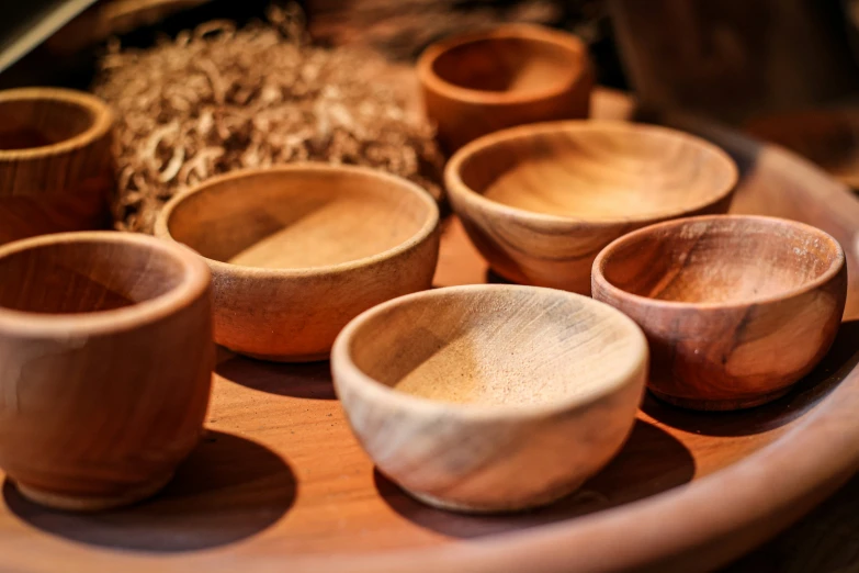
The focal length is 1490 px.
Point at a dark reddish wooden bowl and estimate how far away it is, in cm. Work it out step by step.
Location: (726, 305)
Edges: (592, 290), (843, 312)
Span in pixels = sqrt((843 - 592)^2 + (312 - 290)^2) = 252 px
True span: about 9.0 cm
Depth = focal length * true span / span in pixels = 1490 * 9.0 / 252 = 53.2 cm
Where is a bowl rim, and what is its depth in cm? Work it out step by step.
Location: (483, 409)
Edges: (331, 363), (647, 361)
Span in pixels = sqrt((647 - 331)^2 + (363 - 361)^2) = 316 px
True span: about 10.0 cm
Depth = focal length * true span / span in pixels = 1490 * 10.0 / 316 = 47.2 cm
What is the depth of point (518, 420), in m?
0.455
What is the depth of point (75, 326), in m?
0.454
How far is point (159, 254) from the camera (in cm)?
51.0
